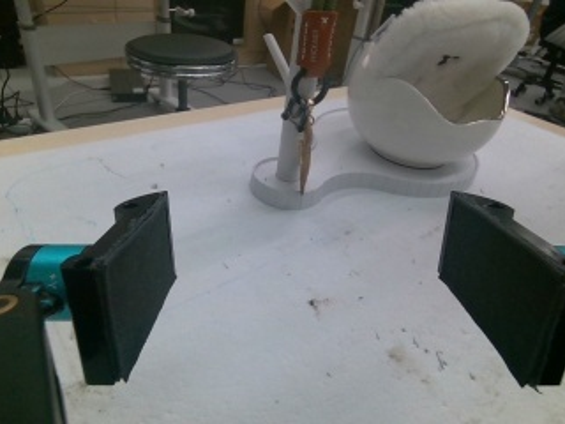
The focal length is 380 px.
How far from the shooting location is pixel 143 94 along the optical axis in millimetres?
2061

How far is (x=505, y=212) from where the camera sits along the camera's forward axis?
0.302 feet

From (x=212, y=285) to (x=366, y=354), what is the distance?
9.3cm

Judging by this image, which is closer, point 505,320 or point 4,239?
point 505,320

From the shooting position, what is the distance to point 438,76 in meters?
0.328

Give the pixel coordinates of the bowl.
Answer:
(429, 98)

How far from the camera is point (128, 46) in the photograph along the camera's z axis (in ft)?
3.427

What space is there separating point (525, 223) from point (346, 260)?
0.579ft

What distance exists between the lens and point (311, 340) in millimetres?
201

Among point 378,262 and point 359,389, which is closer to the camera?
point 359,389

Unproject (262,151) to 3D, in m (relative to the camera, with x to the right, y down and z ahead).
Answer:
(-0.020, -0.059, 0.369)

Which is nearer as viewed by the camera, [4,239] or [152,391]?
[152,391]

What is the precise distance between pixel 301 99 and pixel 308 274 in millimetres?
119

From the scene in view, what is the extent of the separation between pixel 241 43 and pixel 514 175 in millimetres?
2633

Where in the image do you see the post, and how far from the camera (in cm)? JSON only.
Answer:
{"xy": [288, 133], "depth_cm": 28.5}

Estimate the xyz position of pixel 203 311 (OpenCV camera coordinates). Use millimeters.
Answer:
(-43, 54, 207)

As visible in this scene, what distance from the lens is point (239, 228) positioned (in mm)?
269

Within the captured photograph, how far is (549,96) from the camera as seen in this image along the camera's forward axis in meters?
2.910

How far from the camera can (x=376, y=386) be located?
0.185 metres
